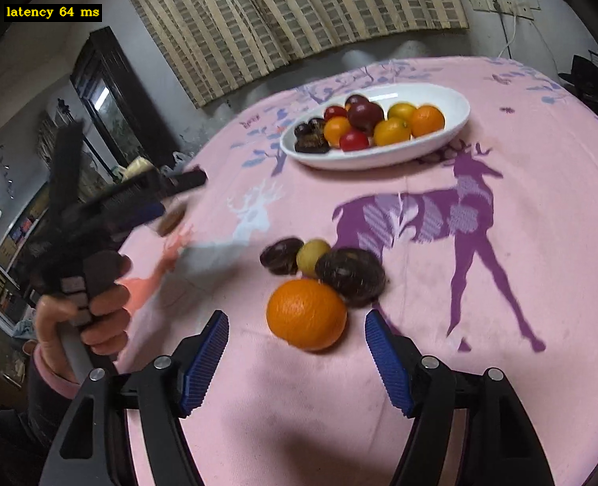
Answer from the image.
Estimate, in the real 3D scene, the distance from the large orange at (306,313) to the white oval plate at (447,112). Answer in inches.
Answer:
The straight-line distance between the large orange at (306,313) and the white oval plate at (447,112) is 12.1 inches.
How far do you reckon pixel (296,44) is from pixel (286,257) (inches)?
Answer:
Pixel (296,44) and pixel (286,257) sit about 38.6 inches from each other.
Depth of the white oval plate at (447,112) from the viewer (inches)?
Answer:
From the look of it, the white oval plate at (447,112) is 9.5 inches from the camera.
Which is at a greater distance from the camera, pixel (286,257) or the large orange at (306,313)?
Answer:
Of pixel (286,257) and the large orange at (306,313), the camera is farther from pixel (286,257).
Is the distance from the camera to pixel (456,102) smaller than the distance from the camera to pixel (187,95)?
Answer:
Yes.
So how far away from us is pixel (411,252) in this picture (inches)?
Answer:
Pixel (411,252) appears at a camera distance of 6.2 inches.
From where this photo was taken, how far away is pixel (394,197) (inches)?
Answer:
Measured from the camera, pixel (394,197) is 7.5 inches away.
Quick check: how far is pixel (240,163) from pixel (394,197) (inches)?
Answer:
A straight line from pixel (240,163) to pixel (394,197) would be 11.8 inches long.
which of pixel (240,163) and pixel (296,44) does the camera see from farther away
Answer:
Between pixel (240,163) and pixel (296,44), the greater distance from the camera belongs to pixel (296,44).
